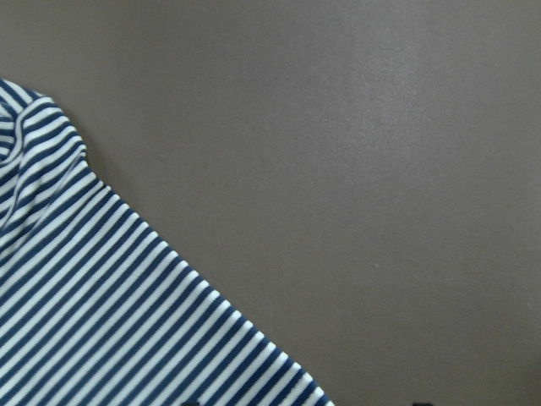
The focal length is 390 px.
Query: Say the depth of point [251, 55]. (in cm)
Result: 18.7 cm
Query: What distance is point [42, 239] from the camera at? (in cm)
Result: 17.1 cm
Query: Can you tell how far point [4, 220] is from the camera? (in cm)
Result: 17.2 cm
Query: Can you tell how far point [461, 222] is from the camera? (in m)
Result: 0.166 m
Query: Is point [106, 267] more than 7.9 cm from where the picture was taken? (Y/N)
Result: Y
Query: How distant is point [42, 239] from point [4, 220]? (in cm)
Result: 2.0 cm
